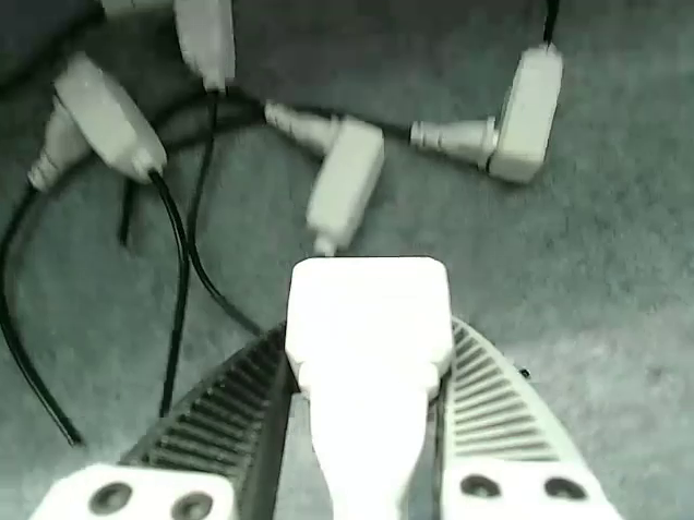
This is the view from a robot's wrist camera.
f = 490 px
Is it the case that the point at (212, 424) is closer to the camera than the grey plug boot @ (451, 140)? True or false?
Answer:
true
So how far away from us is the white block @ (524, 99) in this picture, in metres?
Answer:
about 0.220 m
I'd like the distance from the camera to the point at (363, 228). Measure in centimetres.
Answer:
about 24.6 cm
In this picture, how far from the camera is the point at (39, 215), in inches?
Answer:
about 9.8 in
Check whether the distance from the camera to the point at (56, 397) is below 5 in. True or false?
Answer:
false
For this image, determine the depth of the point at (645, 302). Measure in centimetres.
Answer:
about 24.0 cm
